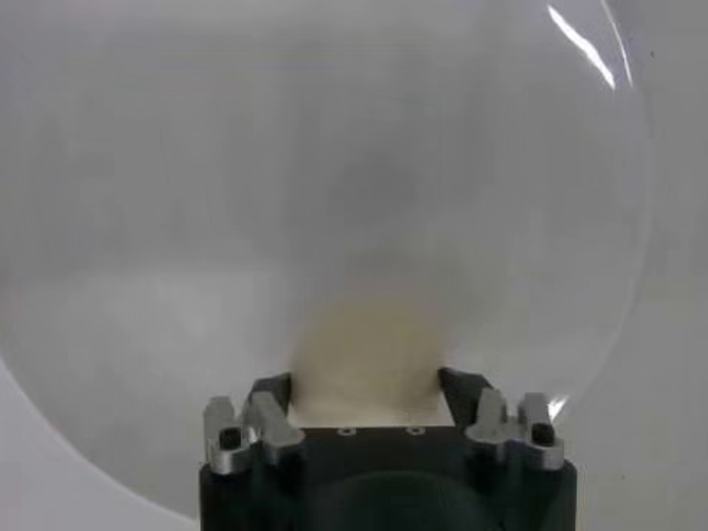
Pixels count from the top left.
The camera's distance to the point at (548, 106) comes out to 24 cm.
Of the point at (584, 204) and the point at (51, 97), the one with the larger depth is the point at (584, 204).
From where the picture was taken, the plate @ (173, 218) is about 21 cm away.
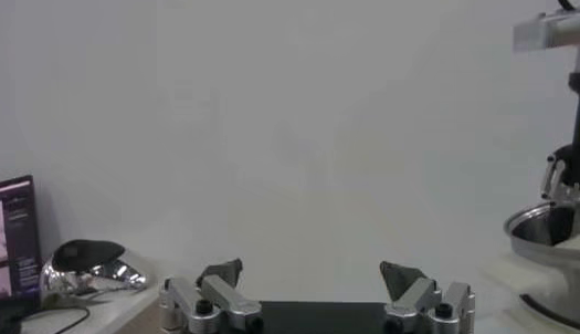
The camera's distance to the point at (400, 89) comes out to 66 cm.
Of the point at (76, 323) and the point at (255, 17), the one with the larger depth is the point at (255, 17).
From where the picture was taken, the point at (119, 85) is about 72 cm away.
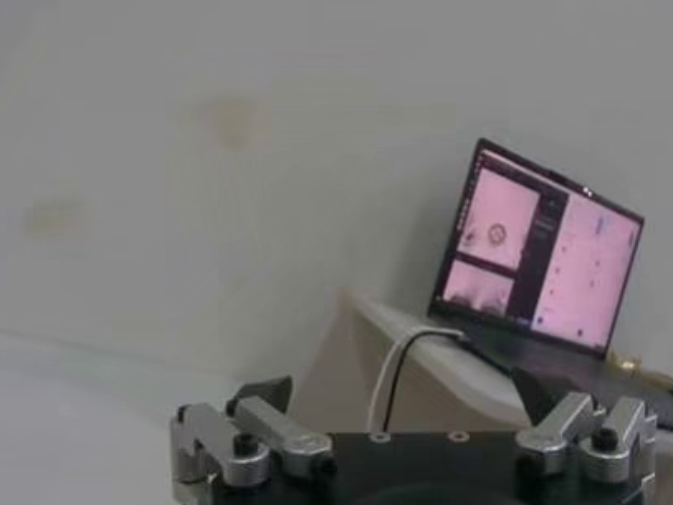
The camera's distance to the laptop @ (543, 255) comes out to 81 cm.
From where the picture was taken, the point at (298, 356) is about 79 cm away.
